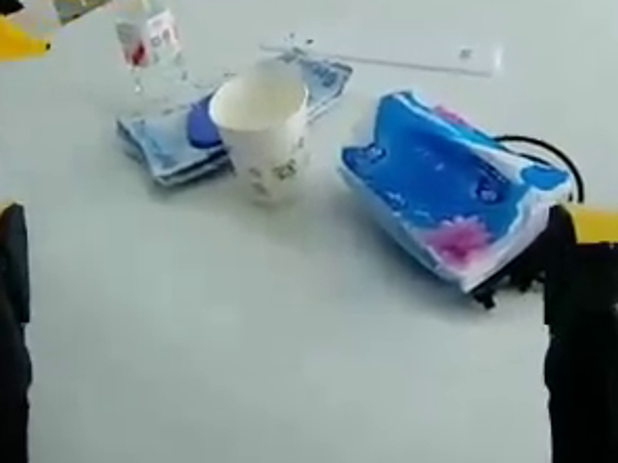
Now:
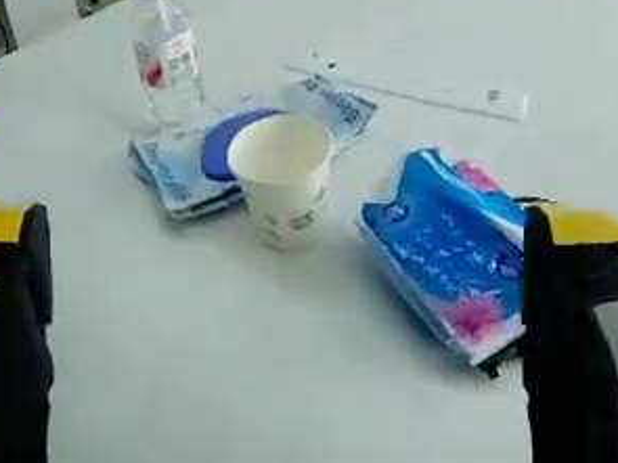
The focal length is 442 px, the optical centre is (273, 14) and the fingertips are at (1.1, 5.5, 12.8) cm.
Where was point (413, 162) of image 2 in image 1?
[387, 104]
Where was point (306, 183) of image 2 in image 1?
[284, 128]
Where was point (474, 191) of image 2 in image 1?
[448, 125]
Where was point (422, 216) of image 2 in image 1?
[399, 153]
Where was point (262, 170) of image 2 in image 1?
[241, 116]
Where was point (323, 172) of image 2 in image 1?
[301, 120]
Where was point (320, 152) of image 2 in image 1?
[296, 100]
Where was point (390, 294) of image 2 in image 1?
[377, 234]
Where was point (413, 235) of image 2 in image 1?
[393, 172]
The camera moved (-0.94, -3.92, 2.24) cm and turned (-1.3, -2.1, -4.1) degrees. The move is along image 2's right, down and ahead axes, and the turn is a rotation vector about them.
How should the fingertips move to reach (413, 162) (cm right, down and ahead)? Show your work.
Same point in image 1: (387, 104)
Lens distortion: too large to triangulate
Depth ~ 28.3 cm
Right of the camera ~ 9.7 cm
Down from the camera ~ 10.3 cm
From the fingertips = (right, down, depth) - fingertips = (9.7, 10.3, 28.3) - (1.1, 5.5, 12.8) = (8.6, 4.8, 15.5) cm
Between the fingers? no
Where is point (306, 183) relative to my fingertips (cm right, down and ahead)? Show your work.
Same point in image 1: (284, 128)
Lens distortion: too large to triangulate
Depth ~ 27.3 cm
Right of the camera ~ 2.2 cm
Down from the camera ~ 11.1 cm
From the fingertips = (right, down, depth) - fingertips = (2.2, 11.1, 27.3) - (1.1, 5.5, 12.8) = (1.1, 5.6, 14.5) cm
Between the fingers? no
